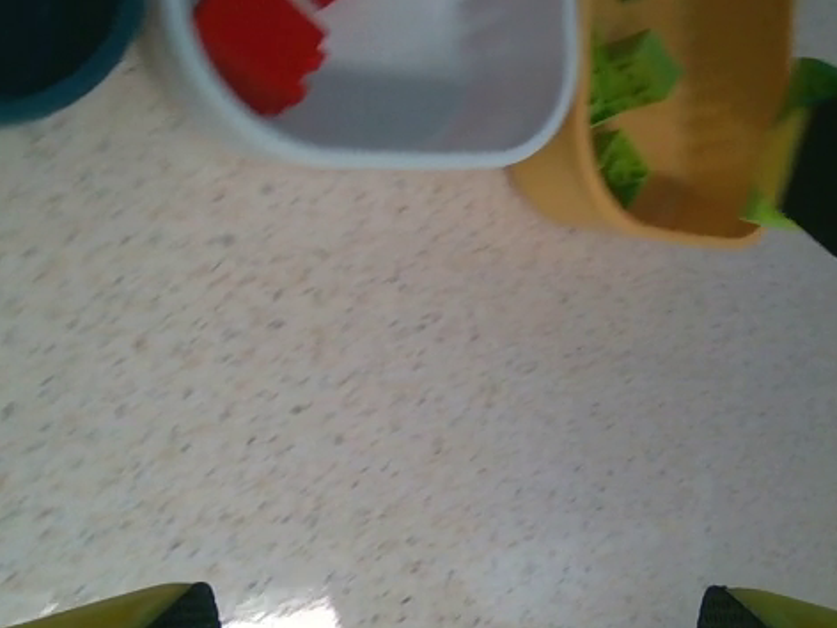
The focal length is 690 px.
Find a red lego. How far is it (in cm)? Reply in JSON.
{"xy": [261, 41], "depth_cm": 23.7}
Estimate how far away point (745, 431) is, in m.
0.492
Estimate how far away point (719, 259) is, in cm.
45.8
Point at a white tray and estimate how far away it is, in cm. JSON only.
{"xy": [451, 68], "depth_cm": 31.6}
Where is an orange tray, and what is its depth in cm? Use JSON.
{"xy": [722, 23], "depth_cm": 39.6}
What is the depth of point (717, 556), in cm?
48.3
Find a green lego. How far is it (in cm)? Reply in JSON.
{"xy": [623, 169], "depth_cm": 36.2}
